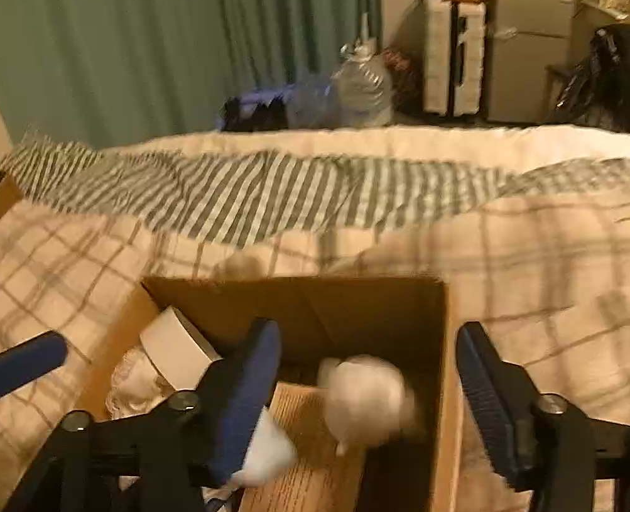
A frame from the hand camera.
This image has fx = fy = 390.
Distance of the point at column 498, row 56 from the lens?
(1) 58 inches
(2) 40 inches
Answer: (1)
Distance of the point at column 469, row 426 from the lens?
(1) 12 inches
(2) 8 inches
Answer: (2)
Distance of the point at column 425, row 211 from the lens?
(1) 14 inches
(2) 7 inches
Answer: (1)
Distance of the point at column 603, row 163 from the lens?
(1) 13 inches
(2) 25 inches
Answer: (1)
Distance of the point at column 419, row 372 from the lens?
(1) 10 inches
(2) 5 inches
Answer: (1)
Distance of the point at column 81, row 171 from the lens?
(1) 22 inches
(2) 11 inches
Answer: (1)
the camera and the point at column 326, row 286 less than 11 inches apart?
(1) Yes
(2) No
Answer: (1)
